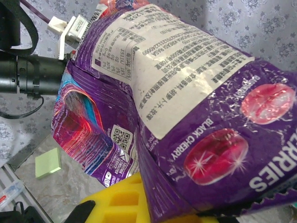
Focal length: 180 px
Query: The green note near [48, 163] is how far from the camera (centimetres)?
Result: Estimated at 58.0 centimetres.
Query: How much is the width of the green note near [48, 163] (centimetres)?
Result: Somewhere near 8.6 centimetres.
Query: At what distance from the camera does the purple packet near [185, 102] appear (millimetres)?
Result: I'd estimate 55 millimetres.
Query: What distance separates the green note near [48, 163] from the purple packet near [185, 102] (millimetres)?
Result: Just about 647 millimetres.
